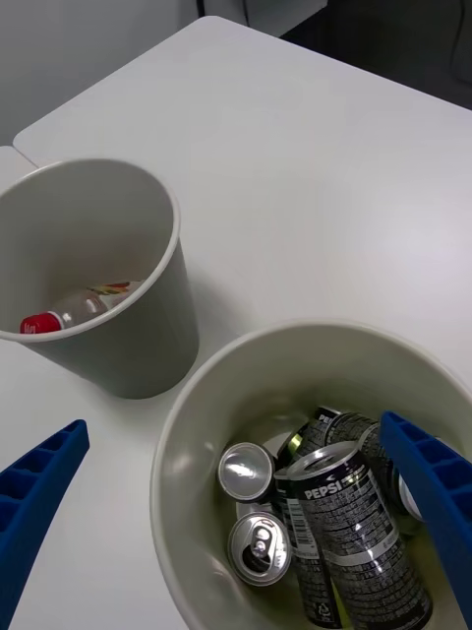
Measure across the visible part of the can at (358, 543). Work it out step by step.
Physical size ≈ 5.0 cm
Edge pixels: (325, 559), (395, 527)
Apparent size = sqrt((395 - 325)^2 + (559 - 527)^2) = 77 px
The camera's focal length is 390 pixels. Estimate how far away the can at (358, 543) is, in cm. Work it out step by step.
Depth = focal length * physical size / apparent size = 390 * 5.0 / 77 = 25.3 cm
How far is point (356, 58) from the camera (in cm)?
204.7
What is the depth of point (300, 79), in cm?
79.4
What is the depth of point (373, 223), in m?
0.586
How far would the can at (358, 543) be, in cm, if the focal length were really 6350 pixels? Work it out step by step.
Depth = focal length * physical size / apparent size = 6350 * 5.0 / 77 = 412.3 cm
